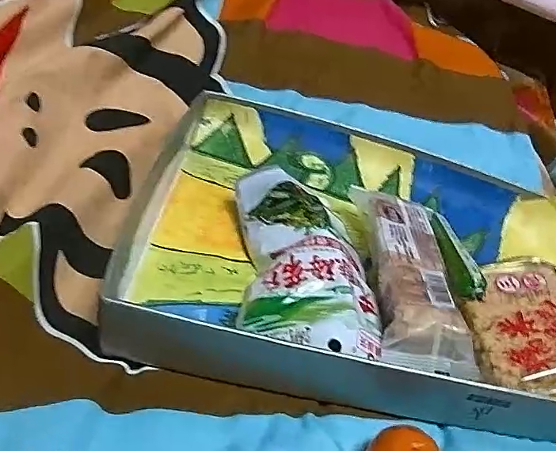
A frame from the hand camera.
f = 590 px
**Please report the distance between the lens and the spot at [542, 32]. (in centimetres)**
Approx. 83.8 cm.

**The spot at [291, 75] is how far from the spot at [357, 137], in centimetres?**
Approx. 8.7 cm.

**Depth estimate for the spot at [291, 75], please. (in centimetres)**
Approx. 50.0 cm.

**I need to know: is the spot at [311, 370] over 10 cm from the camera?**
Yes.

**If I'm looking through this camera, how far away is the spot at [382, 96], in centimetres?**
Approx. 52.4 cm.

**Which one is more in the foreground, the spot at [516, 440] or the spot at [357, 137]?**
The spot at [516, 440].

**At what distance from the camera does the spot at [394, 389] appear, in centimetres?**
Approx. 25.5 cm.

